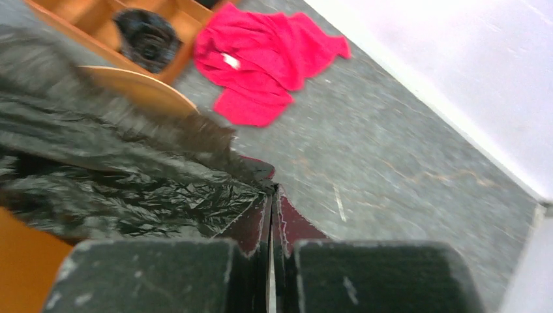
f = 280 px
<question>How far does the camera sit from pixel (524,182), in inches?</question>
<answer>24.5 inches</answer>
<question>How far does pixel (267,74) lie from the point of view of this shot, in inches?</question>
<answer>20.0 inches</answer>
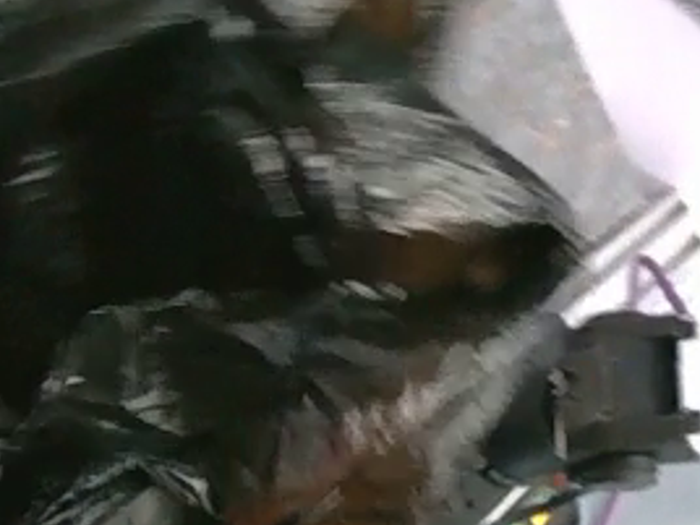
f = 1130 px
<question>How far does the camera sit from pixel (95,515), in inches?</question>
<answer>4.8 inches</answer>
<question>How far does pixel (487,497) lie from the point of view of this shot, in inches?</question>
<answer>25.1 inches</answer>
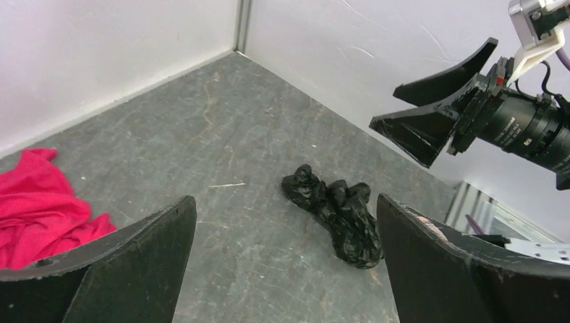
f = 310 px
<question>How far does the camera sit from pixel (286,93), in inches?</question>
<answer>33.0 inches</answer>
<question>How far does pixel (293,23) lie from the point of view of this shot, in inches?</question>
<answer>31.8 inches</answer>
